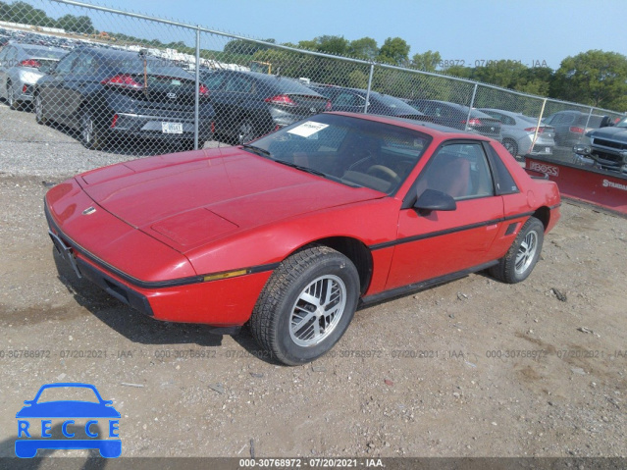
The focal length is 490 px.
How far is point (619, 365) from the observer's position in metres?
3.77

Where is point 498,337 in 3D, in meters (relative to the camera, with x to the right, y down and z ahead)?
(1.48, 0.81, 3.92)

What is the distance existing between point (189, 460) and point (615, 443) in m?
2.42

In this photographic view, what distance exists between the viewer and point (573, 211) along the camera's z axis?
882cm

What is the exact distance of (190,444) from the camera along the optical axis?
2.39 m

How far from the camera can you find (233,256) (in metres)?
2.60

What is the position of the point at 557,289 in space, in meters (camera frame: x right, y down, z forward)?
(2.50, 0.56, 5.04)

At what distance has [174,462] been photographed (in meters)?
2.27

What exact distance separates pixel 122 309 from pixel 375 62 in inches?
240

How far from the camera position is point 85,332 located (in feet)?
10.2

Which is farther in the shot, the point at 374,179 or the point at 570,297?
the point at 570,297

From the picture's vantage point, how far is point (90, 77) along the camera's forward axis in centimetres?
732

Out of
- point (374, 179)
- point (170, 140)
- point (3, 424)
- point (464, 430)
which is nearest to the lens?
point (3, 424)

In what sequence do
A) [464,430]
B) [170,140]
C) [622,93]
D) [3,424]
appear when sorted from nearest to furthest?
[3,424]
[464,430]
[170,140]
[622,93]

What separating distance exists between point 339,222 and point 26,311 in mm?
2150

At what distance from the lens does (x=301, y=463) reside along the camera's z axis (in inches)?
93.5

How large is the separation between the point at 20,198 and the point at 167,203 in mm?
3185

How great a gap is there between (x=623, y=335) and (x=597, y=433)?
172 centimetres

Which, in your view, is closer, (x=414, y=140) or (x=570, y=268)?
(x=414, y=140)

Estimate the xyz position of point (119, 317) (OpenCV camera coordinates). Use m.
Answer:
(-1.31, 0.55, 3.31)

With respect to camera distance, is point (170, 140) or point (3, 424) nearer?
point (3, 424)

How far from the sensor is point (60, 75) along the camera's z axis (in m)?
8.06

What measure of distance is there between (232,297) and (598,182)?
8.36 m
